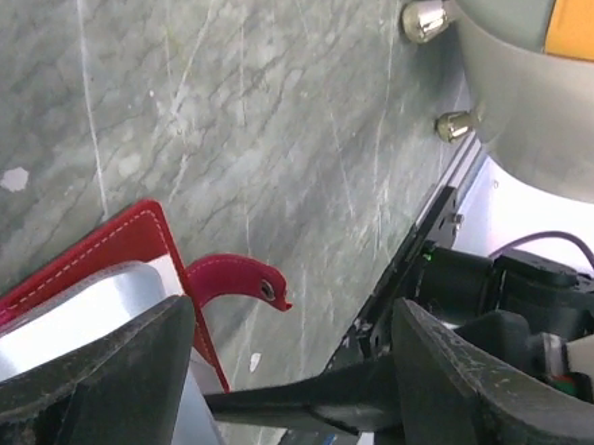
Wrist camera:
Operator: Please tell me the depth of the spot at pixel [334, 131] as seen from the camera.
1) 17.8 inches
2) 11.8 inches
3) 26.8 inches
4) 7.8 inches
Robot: 2) 11.8 inches
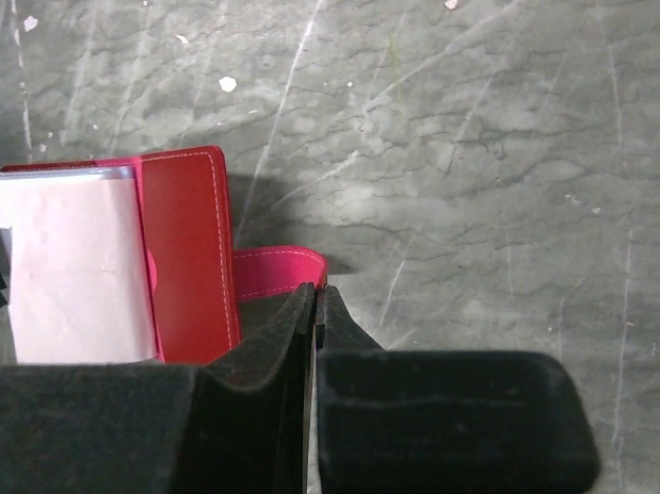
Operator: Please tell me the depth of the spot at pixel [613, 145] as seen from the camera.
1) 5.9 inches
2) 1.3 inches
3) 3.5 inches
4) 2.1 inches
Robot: 1) 5.9 inches
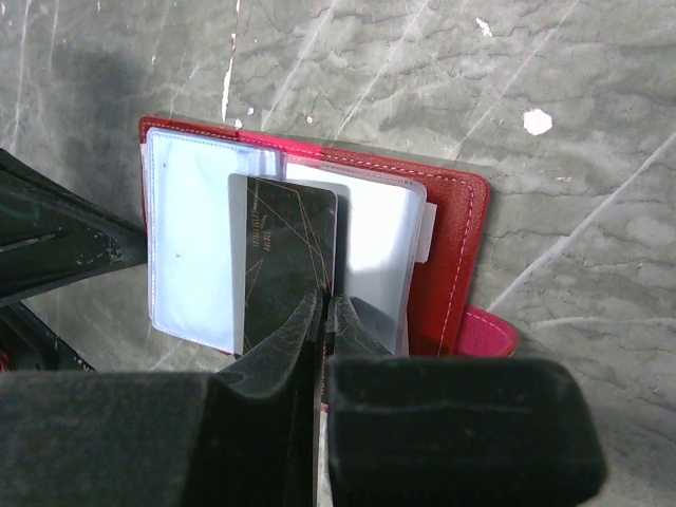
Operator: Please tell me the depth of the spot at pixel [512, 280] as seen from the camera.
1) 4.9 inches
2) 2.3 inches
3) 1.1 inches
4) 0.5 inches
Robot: 1) 4.9 inches
